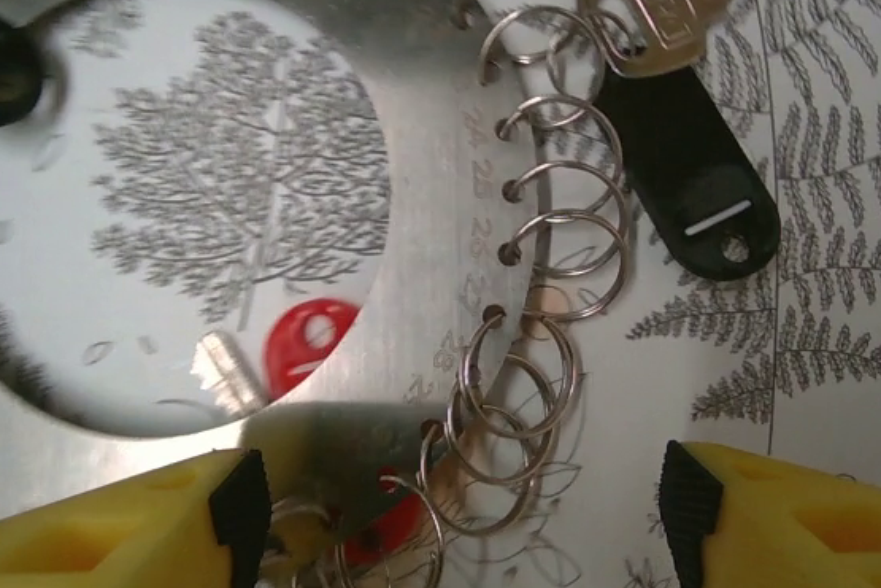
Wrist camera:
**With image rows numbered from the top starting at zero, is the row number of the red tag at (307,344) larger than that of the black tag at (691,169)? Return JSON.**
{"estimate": "yes"}

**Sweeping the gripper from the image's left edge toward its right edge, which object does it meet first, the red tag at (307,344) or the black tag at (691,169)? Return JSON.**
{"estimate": "the red tag"}

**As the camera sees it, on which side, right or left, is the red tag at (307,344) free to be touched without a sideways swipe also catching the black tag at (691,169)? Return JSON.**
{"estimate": "left"}

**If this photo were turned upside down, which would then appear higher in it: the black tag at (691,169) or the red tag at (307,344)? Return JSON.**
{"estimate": "the red tag"}

